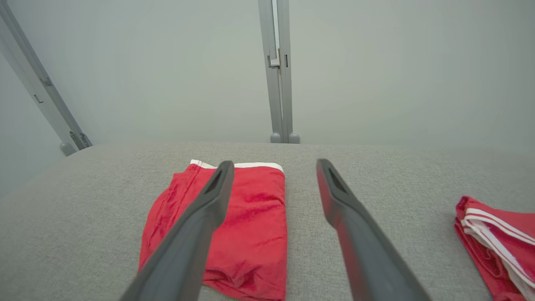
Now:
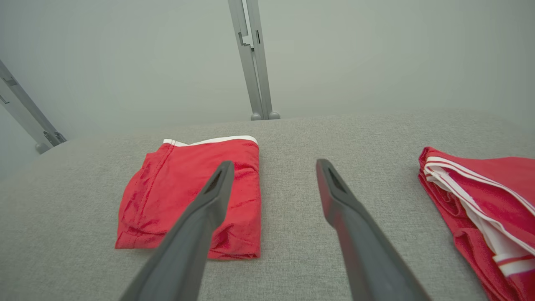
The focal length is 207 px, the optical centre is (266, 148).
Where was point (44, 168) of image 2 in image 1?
[68, 172]
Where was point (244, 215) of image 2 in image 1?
[272, 255]
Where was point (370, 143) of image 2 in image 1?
[400, 182]
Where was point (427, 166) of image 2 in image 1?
[467, 219]
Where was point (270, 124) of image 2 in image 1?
[294, 150]
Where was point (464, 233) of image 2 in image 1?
[507, 298]
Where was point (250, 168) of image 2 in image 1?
[277, 200]
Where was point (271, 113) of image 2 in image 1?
[292, 134]
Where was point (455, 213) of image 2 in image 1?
[496, 273]
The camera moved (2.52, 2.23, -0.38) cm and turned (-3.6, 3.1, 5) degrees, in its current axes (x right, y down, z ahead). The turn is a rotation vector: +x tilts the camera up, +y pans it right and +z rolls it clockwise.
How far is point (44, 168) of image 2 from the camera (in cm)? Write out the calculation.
Match in image 1: (68, 172)
Lens distortion: too large to triangulate
Depth by eye ~ 42.6 cm
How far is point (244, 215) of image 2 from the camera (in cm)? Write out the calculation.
Match in image 1: (272, 255)
Lens distortion: small
Corrected for the turn = (272, 255) rotated by (3.6, -3.1, -5) degrees = (269, 238)
Shift in x = 269 - 244 = 25 px
Pixels from centre = 269 - 266 = 3 px
Depth = (focal length * move right - pixels from centre * move ahead) / shift = (207 * 2.52 - 3 * (-0.38)) / 25 = (521.64 - (-1.14)) / 25 = 522.78 / 25 = 20.9 cm
